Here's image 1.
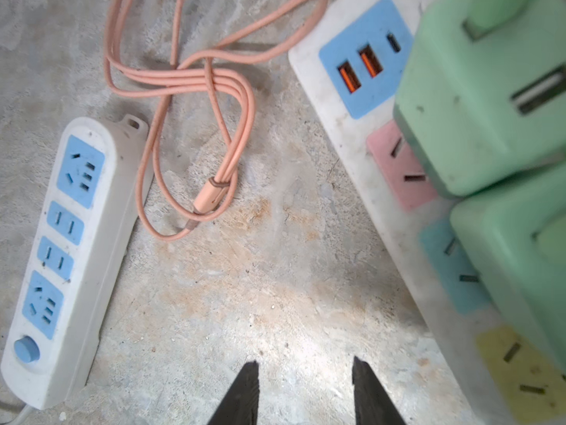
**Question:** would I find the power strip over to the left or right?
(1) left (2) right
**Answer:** 1

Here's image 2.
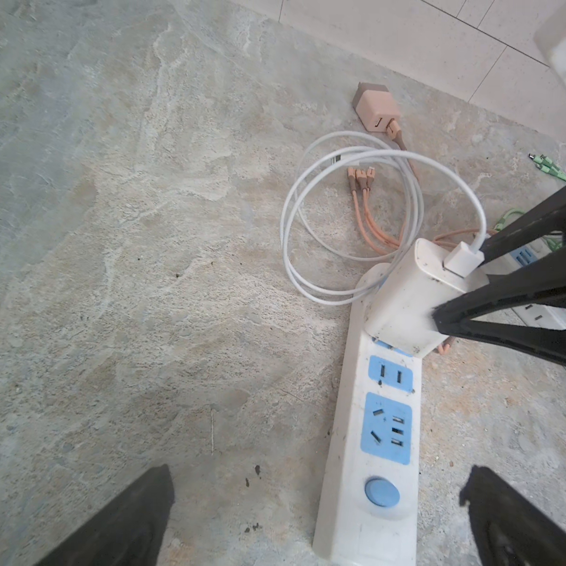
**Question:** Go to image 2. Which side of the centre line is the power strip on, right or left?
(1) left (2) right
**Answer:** 2

